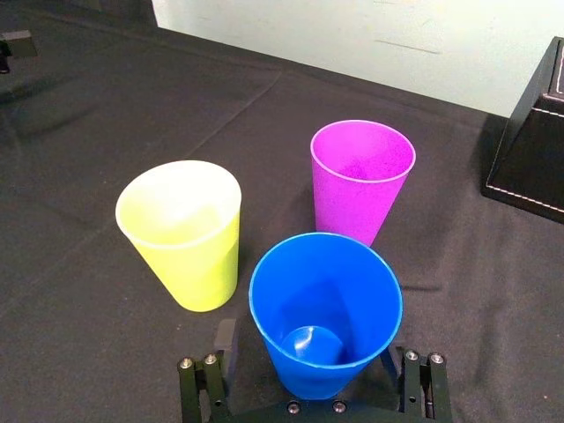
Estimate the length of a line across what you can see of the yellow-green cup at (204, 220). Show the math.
Actual span ≈ 6.0 cm
Edges: (149, 264), (241, 193)
Span in the image = √((241 − 149)² + (264 − 193)²) = 116 px
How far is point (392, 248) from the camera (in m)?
0.264
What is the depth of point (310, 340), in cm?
21.2
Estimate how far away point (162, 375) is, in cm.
19.9
